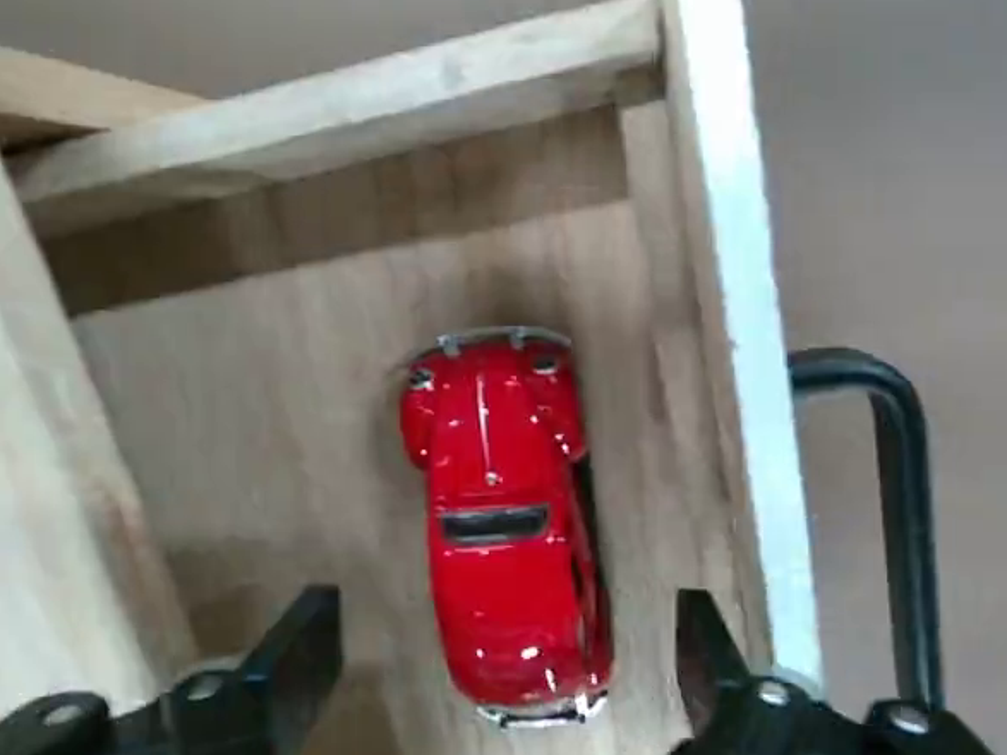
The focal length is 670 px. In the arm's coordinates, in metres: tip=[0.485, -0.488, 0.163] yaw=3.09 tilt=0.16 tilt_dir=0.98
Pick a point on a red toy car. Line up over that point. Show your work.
Red toy car: pixel (501, 527)
Going straight down, the gripper lands at: (511, 606)
Error right in the picture ≈ -0.002 m
Error up in the picture ≈ 0.019 m
Picture right, in the arm's axes = (cos(yaw), sin(yaw)) = (cos(3.09), sin(3.09)) = (-0.999, 0.052)
Picture up, in the arm's axes = (-sin(yaw), cos(yaw)) = (-0.052, -0.999)
Move = error right × picture right + error up × picture up = -0.002 × (-0.999, 0.052) + 0.019 × (-0.052, -0.999) = (0.001, -0.019) m
Target = tip + move = (0.485, -0.488) + (0.001, -0.019) = (0.486, -0.507) m
Length of the move = √(0.001² + (-0.019)²) = 0.019 m
Lined up before moving (within 0.02 m)? 0.019 < 0.02, so yes
